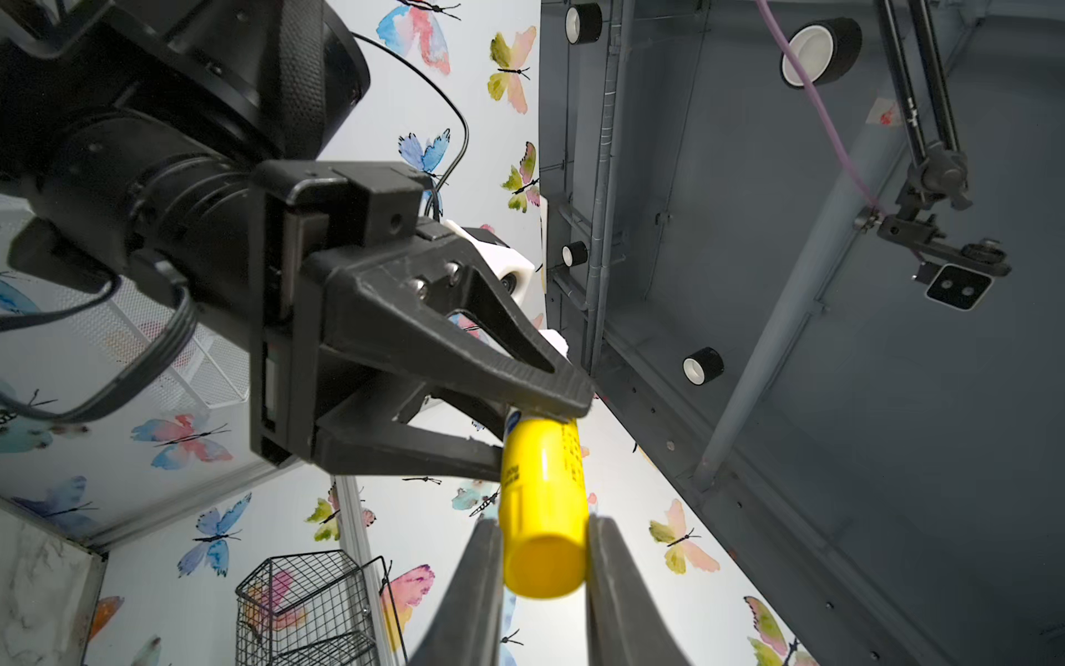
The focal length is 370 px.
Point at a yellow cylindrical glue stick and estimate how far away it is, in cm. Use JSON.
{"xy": [541, 489], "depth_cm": 9.4}
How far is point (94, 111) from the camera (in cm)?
13.0
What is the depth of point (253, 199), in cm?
9.7
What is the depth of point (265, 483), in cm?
75.3
